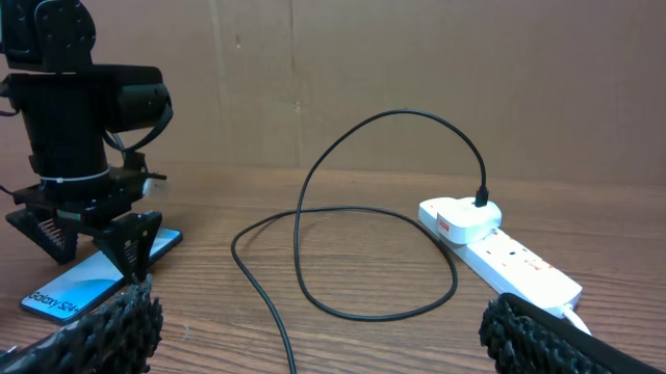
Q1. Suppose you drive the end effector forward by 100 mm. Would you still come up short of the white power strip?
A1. yep

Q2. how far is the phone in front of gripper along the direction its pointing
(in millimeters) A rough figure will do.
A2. 205 mm

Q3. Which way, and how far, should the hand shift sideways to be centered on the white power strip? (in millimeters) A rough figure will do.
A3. right: 181 mm

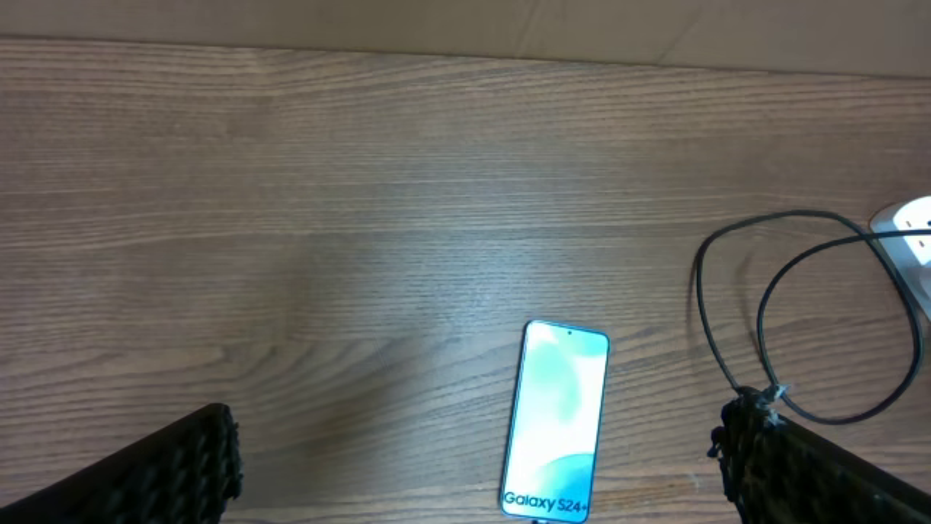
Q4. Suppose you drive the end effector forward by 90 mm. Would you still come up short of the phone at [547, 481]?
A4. yep

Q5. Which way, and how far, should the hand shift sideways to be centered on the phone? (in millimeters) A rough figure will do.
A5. right: 66 mm

